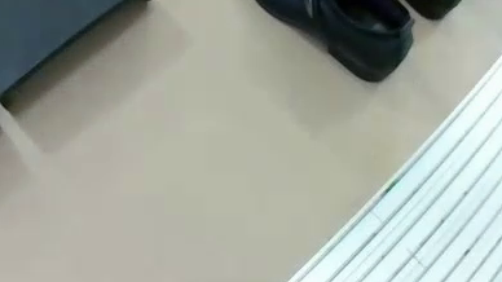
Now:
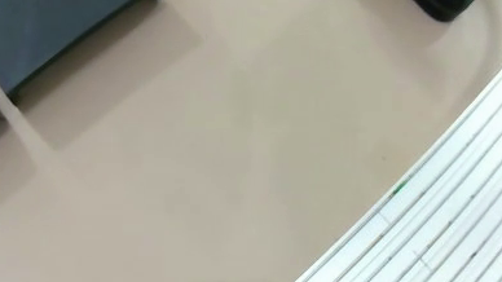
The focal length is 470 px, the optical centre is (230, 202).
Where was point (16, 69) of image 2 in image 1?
[6, 72]
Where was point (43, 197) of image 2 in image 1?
[38, 206]
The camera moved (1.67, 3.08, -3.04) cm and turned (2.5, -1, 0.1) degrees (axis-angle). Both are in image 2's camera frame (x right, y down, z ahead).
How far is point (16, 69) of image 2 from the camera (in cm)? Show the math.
In image 1: (6, 72)
Lens distortion: too large to triangulate
Depth by eye ≈ 46.0 cm
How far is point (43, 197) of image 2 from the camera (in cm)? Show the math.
In image 1: (38, 206)
Lens distortion: too large to triangulate
Depth by eye ≈ 50.0 cm
